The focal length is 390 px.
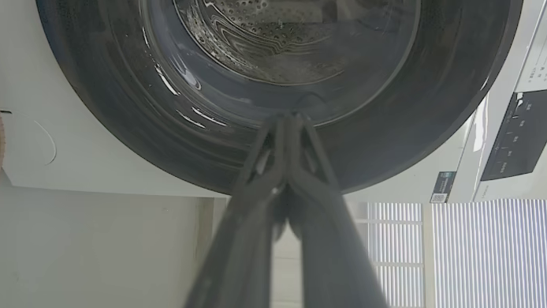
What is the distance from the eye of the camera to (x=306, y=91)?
51.2cm

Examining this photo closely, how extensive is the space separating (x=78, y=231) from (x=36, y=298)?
164mm

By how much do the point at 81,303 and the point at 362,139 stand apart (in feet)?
2.690

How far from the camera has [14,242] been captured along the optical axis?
73.7 cm

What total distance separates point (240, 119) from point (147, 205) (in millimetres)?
871

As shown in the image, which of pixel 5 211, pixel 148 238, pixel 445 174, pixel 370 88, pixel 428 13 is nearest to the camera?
pixel 428 13

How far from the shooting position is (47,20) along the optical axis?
0.409m

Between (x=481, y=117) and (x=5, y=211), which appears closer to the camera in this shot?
(x=481, y=117)

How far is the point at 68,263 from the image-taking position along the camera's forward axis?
90.8 centimetres

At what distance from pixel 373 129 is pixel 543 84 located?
22.4 centimetres

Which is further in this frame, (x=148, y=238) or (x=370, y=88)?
(x=148, y=238)

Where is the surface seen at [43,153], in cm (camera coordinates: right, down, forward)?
(-35.4, -0.2, 61.2)

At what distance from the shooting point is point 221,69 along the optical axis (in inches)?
20.32

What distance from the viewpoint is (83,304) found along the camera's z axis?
0.971 m

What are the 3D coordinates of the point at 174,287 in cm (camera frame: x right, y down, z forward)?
(-37.5, 50.2, 156.2)

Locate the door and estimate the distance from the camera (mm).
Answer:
(90, 26), 416 mm

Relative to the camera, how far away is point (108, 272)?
1.075m

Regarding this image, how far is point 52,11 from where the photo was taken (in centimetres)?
40.3
